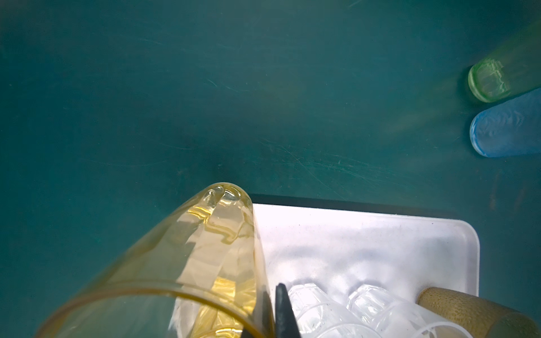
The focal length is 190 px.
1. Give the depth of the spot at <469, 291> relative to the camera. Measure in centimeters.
Approximately 26.4 centimeters.
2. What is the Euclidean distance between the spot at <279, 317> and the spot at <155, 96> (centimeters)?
~23.2 centimeters
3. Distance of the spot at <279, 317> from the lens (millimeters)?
The camera is 72 millimeters from the spot at <279, 317>.
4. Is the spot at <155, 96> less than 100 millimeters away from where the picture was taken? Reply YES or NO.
NO
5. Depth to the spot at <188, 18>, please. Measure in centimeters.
Depth: 21.6 centimeters.
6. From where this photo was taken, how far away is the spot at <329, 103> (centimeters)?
24.1 centimeters or so.
